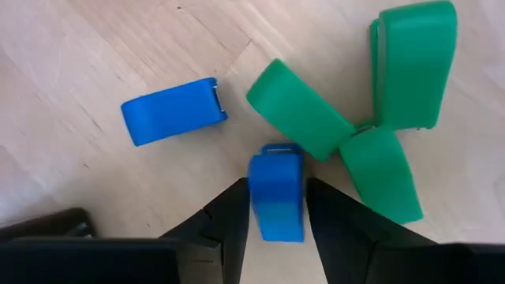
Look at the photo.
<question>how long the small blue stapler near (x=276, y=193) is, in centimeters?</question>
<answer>3.7cm</answer>
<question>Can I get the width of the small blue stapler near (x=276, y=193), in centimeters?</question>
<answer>1.9cm</answer>
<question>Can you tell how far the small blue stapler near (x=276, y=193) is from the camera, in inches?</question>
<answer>3.5in</answer>
